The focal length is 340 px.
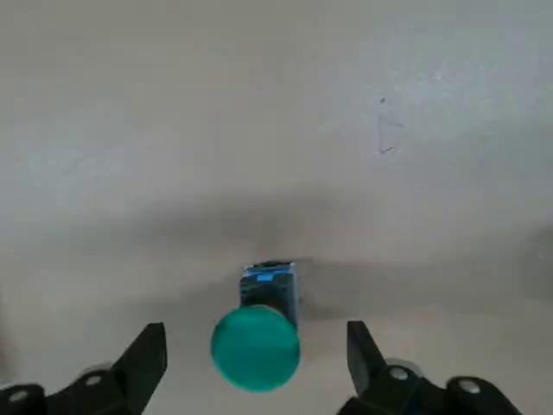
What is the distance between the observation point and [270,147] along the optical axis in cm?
20.2

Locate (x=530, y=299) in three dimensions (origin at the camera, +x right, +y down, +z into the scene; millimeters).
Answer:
(149, 53, 196)

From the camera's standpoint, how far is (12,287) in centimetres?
23.6

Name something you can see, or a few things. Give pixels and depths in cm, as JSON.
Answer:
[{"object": "green button", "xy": [255, 345], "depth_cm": 13.9}]

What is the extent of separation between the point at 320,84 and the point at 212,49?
0.07 m

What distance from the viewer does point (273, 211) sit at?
0.679ft

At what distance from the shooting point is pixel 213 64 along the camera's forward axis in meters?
0.20

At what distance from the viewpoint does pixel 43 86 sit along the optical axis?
0.699 feet

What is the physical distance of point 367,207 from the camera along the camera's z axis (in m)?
0.20

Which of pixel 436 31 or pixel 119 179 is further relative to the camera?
pixel 119 179

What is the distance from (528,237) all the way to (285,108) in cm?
15.9

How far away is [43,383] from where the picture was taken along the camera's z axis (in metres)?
0.24

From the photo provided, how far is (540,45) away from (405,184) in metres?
0.10

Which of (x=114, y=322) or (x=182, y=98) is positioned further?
(x=114, y=322)

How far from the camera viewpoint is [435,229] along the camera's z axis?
19.7 cm

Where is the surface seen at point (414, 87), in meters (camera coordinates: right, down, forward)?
(0.077, -0.068, 0.188)

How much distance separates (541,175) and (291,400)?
205 millimetres
